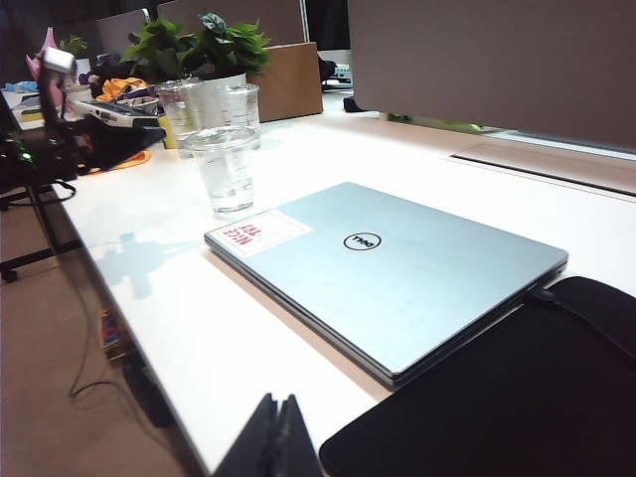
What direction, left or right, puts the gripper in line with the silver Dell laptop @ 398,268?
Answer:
The answer is right.
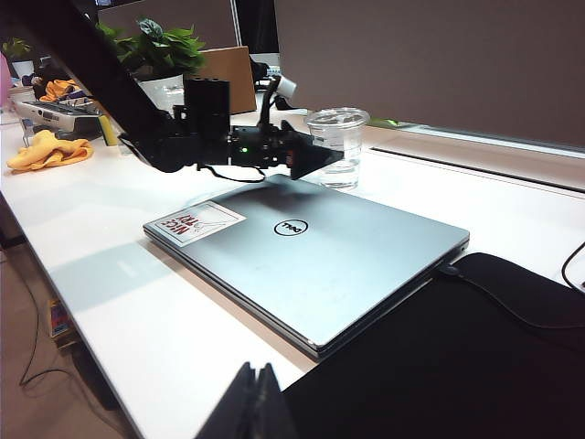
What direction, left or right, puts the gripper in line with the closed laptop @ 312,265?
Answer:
The answer is right.
